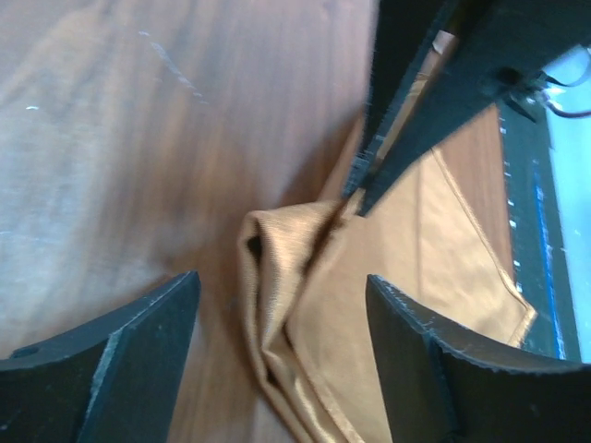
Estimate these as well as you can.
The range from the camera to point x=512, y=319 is 316 mm.
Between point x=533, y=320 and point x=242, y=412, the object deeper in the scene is point x=533, y=320.
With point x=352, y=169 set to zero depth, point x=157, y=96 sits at 39 mm.
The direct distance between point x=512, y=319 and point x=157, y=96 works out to 329 mm.
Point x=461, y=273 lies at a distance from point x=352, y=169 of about 198 mm.
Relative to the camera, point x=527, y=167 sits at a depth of 414 mm.
